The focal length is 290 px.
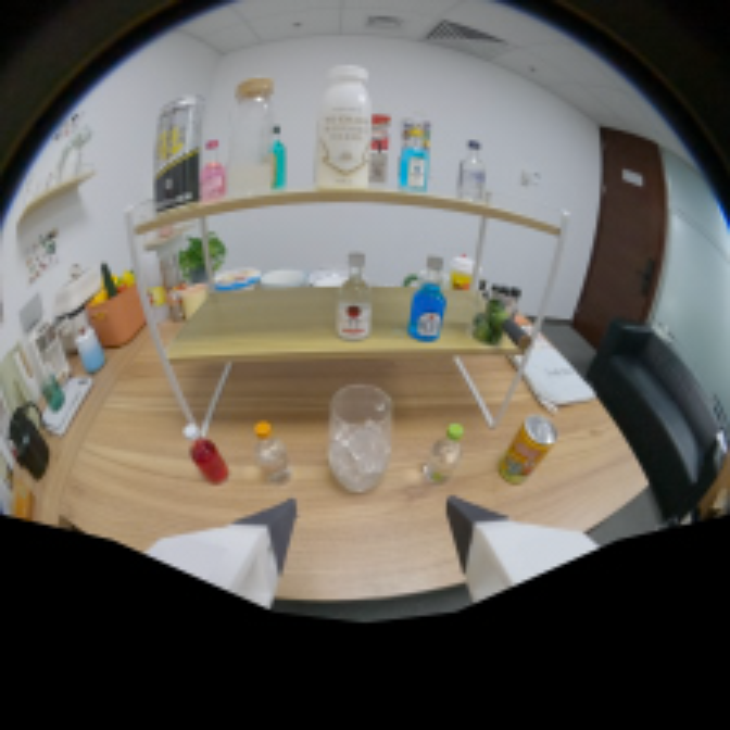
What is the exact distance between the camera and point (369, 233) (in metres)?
1.895

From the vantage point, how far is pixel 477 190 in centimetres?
31.3

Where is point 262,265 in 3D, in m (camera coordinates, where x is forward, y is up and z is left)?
(1.942, 0.760, 0.769)

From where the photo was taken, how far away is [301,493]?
33.5 cm

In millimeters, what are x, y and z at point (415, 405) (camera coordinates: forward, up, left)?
(476, -66, -85)

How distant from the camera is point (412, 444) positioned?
409 mm

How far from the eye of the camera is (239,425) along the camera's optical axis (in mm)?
419

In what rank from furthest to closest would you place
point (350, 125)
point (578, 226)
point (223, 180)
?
1. point (578, 226)
2. point (223, 180)
3. point (350, 125)

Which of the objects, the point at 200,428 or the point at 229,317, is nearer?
the point at 229,317

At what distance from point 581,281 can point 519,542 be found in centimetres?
326.1

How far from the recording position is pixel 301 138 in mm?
1411

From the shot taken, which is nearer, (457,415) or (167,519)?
(167,519)

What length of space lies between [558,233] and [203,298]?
0.763 metres

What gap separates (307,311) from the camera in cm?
39.1

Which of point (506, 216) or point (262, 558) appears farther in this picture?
point (506, 216)

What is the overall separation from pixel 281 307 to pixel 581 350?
2821mm

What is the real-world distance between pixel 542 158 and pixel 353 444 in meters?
2.669

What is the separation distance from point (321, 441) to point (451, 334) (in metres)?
0.239

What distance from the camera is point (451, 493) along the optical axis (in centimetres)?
34.1

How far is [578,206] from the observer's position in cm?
174.4

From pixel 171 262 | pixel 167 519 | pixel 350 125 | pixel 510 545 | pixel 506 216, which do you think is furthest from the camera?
pixel 171 262

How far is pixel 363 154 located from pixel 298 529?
406 mm

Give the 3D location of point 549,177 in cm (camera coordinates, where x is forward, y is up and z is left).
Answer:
(160.4, 162.8, -157.8)
